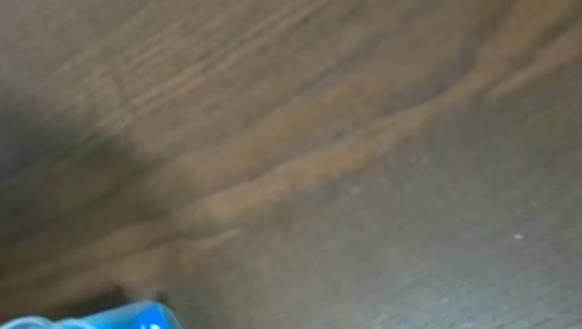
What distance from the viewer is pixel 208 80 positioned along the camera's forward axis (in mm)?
340

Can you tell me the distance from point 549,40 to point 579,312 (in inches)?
4.82

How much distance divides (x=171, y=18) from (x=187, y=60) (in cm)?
2.3

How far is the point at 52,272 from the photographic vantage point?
14.92 inches

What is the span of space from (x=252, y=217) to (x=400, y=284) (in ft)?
0.274

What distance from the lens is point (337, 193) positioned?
31.5 centimetres

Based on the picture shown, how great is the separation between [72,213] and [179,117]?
0.085 metres

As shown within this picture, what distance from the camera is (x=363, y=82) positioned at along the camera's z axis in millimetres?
309

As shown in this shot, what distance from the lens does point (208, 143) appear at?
341 mm

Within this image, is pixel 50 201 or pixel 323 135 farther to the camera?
pixel 50 201

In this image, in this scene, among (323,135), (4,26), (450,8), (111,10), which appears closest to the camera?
(450,8)

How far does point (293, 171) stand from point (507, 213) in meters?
0.106

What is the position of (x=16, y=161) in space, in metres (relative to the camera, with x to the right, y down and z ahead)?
(-0.153, -0.001, 0.386)

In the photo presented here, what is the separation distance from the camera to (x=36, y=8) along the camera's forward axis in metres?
0.379

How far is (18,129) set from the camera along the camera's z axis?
385mm

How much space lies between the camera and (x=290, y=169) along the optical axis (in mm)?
324

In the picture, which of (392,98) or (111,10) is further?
(111,10)

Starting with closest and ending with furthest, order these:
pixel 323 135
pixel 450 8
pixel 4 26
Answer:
1. pixel 450 8
2. pixel 323 135
3. pixel 4 26

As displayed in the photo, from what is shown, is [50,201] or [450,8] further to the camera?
[50,201]

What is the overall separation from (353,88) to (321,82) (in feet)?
0.053

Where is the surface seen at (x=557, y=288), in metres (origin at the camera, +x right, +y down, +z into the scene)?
(0.121, 0.056, 0.276)

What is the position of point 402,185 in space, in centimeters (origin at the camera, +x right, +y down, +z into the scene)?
(5.4, 1.0, 30.3)

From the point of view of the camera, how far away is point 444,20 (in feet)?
0.967
